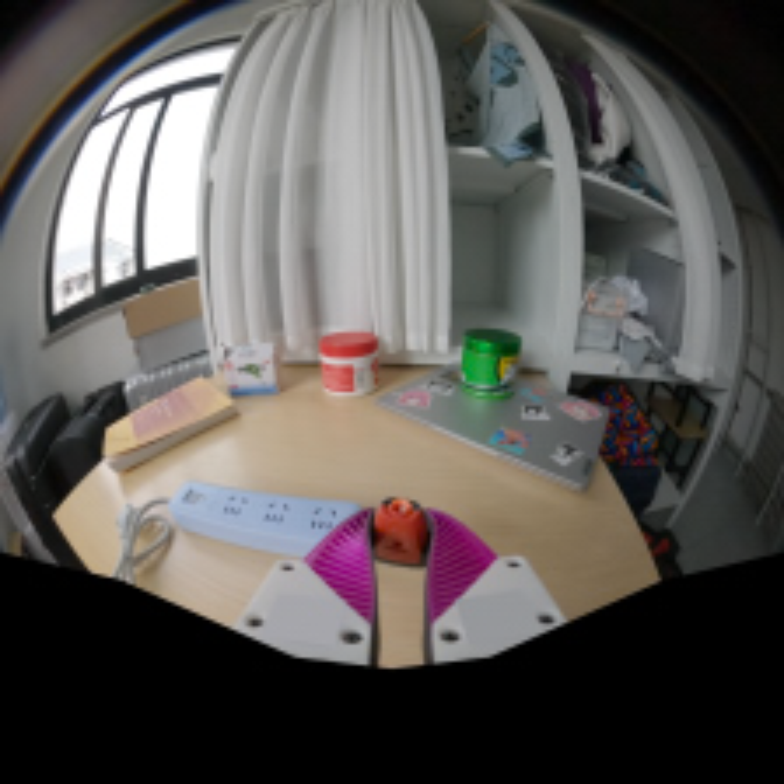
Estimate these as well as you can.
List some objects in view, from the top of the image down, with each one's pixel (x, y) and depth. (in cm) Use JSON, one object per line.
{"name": "cardboard box", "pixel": [169, 306], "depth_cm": 70.1}
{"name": "green jar", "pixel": [488, 355], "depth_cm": 41.6}
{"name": "red and white jar", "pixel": [348, 362], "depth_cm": 46.7}
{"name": "yellow book", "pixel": [197, 404], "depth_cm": 42.8}
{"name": "gray laptop", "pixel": [540, 428], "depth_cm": 35.5}
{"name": "colorful patterned bag", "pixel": [628, 439], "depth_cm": 59.9}
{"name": "blue power strip", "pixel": [288, 526], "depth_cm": 21.3}

